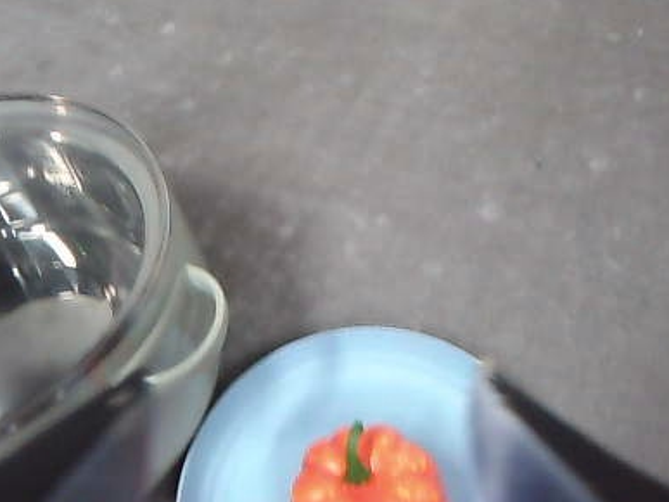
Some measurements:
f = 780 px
What's the camera depth reading for the spot at pixel column 166, row 149?

24.5 in

Compare the depth of the spot at pixel column 417, row 7 and the spot at pixel column 407, row 362. Which is farther?

The spot at pixel column 417, row 7

Which of the spot at pixel column 396, row 300 and the spot at pixel column 609, row 51 is the camera farther from?

The spot at pixel column 609, row 51

What depth does the camera see the spot at pixel column 445, row 56 at?

25.9 in

Quick one: depth of the spot at pixel column 142, row 125?

25.3 in

What is the distance between the spot at pixel column 396, row 300 and the spot at pixel column 407, row 362, measured point to point?

2.2 in

